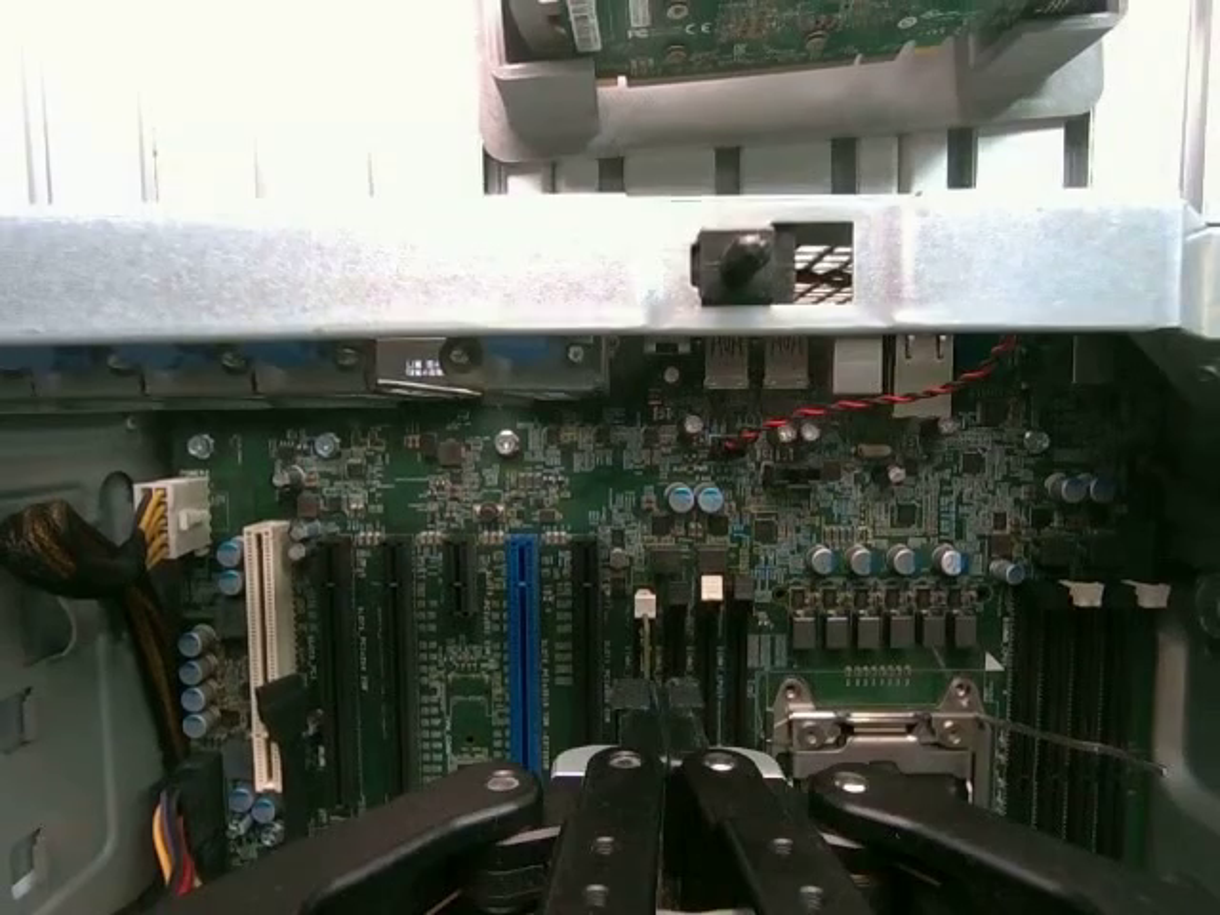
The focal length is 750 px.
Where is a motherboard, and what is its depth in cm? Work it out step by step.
Position in the image: (464, 567)
Edge pixels: (181, 603), (1132, 597)
Apparent span = sqrt((1132 - 181)^2 + (603 - 597)^2) = 951 px
Actual span: about 30.4 cm
Distance from the camera = focal length * actual span / apparent span = 750 * 30.4 / 951 = 24.0 cm
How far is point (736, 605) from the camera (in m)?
0.231
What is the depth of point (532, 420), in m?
0.244
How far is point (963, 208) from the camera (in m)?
0.091
